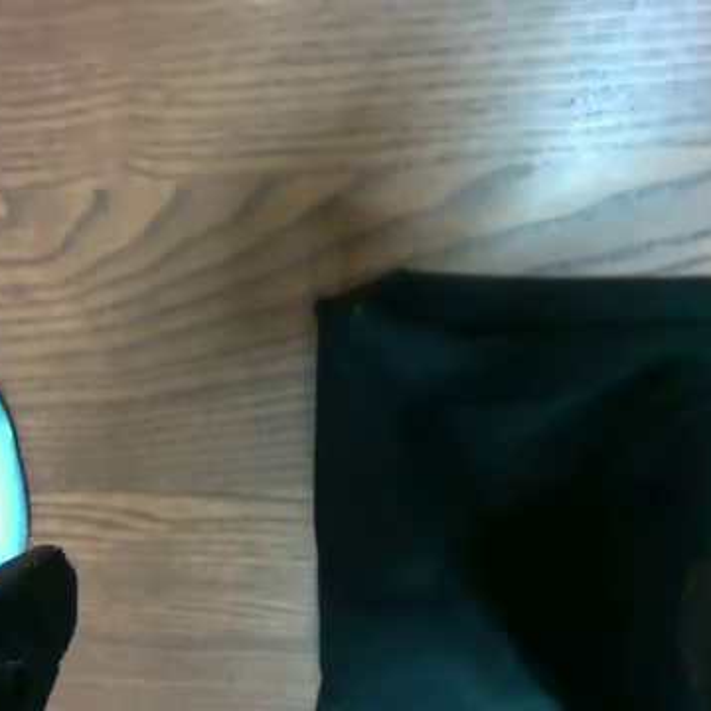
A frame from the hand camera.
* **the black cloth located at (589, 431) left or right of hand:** Right
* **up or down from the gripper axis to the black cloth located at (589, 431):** Down
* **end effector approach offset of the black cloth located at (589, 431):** 128 mm
